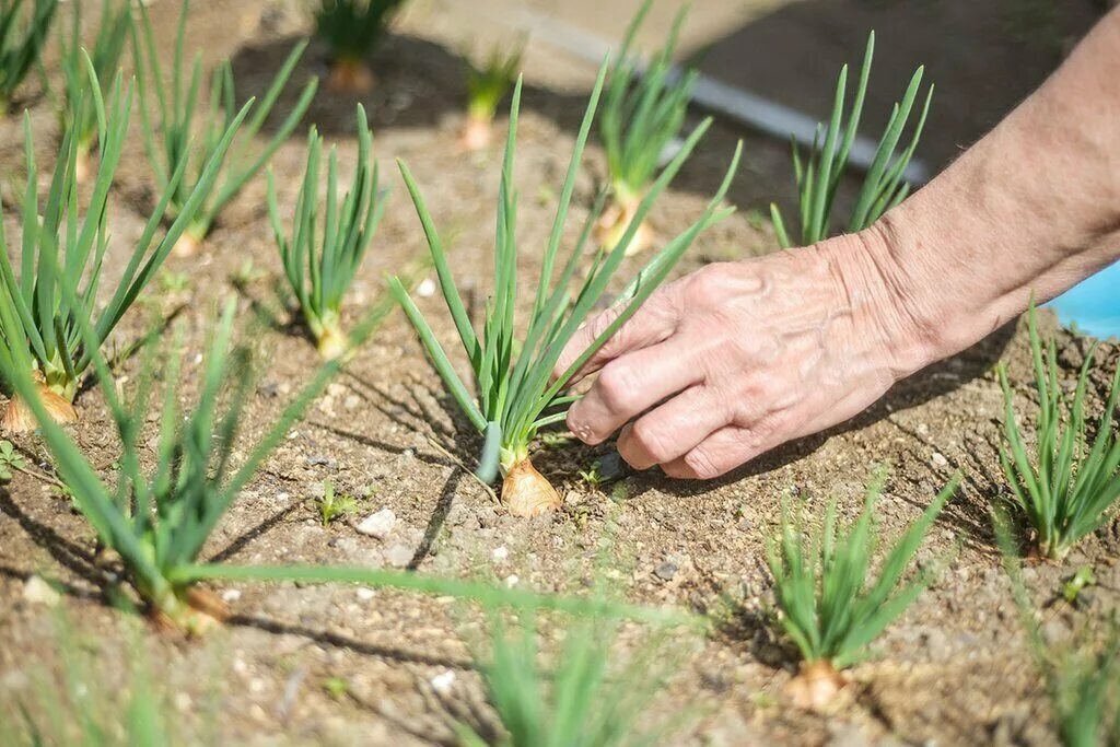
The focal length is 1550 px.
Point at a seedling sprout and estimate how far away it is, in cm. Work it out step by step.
Pixel: (551, 318)
Endpoints: (480, 476), (605, 66)
Span in pixels = √((605 − 480)² + (476 − 66)²) = 429 px
Actual span ≈ 15.5 cm
Distance = focal length × actual span / span in pixels = 1550 × 15.5 / 429 = 56.0 cm
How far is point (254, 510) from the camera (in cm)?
56.6
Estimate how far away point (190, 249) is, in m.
0.73
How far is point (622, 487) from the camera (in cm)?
59.7
